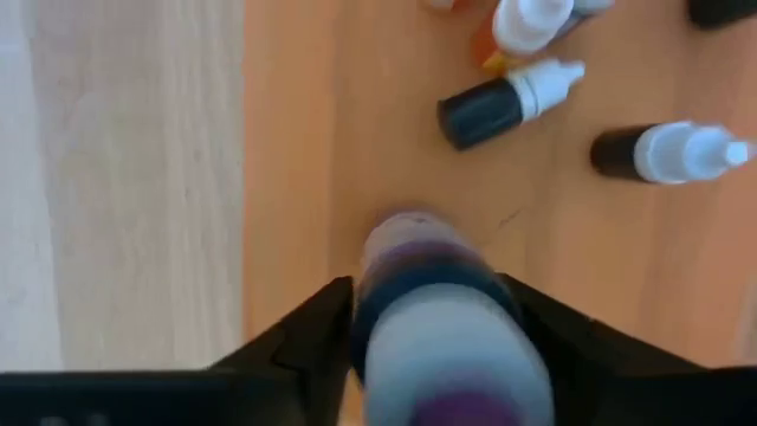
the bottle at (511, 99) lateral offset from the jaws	3.1 centimetres to the right
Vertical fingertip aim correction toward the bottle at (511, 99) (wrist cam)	up
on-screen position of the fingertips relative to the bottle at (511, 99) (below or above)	below
